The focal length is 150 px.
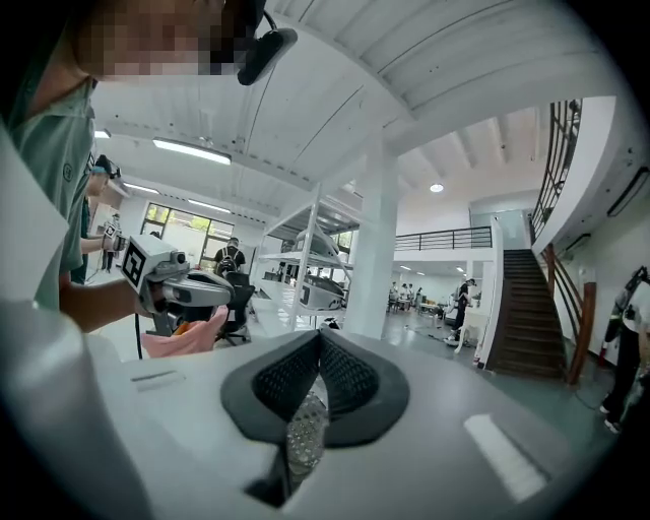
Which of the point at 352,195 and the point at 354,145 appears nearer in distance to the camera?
the point at 354,145

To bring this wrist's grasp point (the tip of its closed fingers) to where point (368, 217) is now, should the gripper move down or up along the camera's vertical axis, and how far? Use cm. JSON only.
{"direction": "up", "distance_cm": 37.8}

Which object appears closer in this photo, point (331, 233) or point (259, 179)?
point (331, 233)

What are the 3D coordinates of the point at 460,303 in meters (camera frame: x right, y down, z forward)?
(3.428, 1.165, 2.982)

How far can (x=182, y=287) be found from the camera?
0.552ft

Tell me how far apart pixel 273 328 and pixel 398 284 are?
5647mm

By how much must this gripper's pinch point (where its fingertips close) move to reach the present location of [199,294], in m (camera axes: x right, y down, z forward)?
(-0.166, 0.000, 0.073)

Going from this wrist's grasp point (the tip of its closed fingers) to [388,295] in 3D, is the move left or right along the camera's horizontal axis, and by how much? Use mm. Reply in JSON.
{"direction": "right", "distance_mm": 549}

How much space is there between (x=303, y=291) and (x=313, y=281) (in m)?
0.142

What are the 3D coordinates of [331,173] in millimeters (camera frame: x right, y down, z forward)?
(131, -1227, 2100)

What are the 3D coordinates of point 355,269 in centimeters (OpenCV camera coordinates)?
(27.4, 10.9, 124.6)

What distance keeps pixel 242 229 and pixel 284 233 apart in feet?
11.943

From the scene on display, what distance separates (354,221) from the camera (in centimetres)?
145.4

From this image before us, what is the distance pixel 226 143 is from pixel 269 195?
1.698 meters

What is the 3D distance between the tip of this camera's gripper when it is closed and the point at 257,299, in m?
2.942

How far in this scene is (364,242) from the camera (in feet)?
4.044

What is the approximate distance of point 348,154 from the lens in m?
1.783

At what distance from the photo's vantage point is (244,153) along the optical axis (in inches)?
79.30

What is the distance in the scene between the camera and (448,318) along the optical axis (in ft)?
11.326

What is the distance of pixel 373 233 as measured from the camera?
1.169 meters

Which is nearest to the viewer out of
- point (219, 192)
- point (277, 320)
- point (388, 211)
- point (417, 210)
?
point (388, 211)

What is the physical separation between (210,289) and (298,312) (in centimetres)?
93.8

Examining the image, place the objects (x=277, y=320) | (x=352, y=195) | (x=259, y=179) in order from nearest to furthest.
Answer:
1. (x=277, y=320)
2. (x=259, y=179)
3. (x=352, y=195)

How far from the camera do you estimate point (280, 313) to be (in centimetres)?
219.0

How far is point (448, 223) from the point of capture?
4.708m

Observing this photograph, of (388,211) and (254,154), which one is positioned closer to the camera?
(388,211)

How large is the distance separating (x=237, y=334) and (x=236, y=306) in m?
0.645
